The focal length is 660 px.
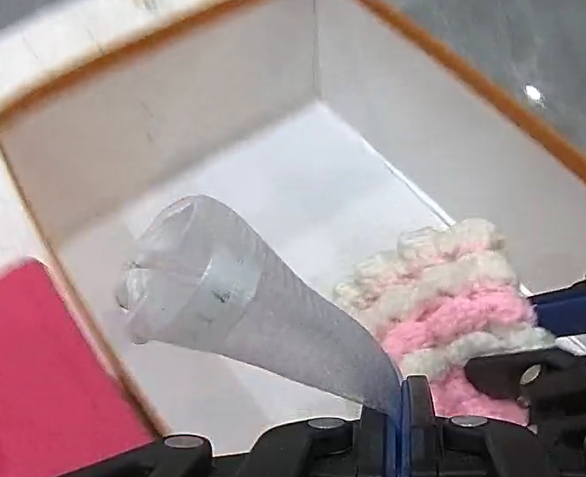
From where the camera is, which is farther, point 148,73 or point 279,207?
point 279,207

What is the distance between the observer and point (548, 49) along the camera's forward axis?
1098 millimetres

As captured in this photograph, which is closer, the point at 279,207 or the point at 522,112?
the point at 522,112

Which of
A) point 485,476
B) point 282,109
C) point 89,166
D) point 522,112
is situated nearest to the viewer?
point 485,476

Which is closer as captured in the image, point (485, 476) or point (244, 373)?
point (485, 476)

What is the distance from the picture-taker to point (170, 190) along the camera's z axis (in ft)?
1.330

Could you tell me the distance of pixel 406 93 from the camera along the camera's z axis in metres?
0.356

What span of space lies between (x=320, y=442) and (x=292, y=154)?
1.083 feet

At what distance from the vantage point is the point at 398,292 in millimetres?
247

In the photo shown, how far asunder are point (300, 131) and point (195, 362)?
170 mm

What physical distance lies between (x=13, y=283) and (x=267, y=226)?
0.181 meters

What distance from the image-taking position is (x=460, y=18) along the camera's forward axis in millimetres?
1146

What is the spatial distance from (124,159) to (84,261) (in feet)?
0.211

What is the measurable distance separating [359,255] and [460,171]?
0.074 metres

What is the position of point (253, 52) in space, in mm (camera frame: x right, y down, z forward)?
(-25, -109, 382)

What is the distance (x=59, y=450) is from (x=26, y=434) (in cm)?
1.4

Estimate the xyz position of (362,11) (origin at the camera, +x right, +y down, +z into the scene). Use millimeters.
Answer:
(36, -125, 351)

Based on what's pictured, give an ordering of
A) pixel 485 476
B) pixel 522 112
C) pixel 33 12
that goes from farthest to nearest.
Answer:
pixel 33 12 > pixel 522 112 > pixel 485 476

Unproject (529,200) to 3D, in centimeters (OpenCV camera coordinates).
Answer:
(11.7, -1.9, 31.4)

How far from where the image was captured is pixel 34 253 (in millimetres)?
382

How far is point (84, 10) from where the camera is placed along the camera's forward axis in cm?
52.3

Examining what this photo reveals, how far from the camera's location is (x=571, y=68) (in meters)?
1.069

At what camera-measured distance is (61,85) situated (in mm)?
315
